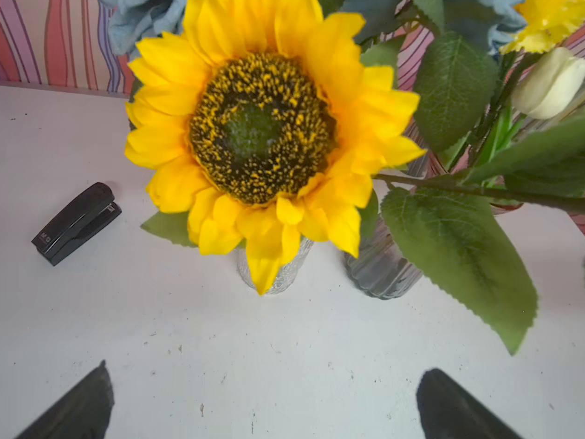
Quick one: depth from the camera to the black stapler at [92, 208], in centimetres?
around 38 cm
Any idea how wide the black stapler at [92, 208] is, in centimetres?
around 5 cm
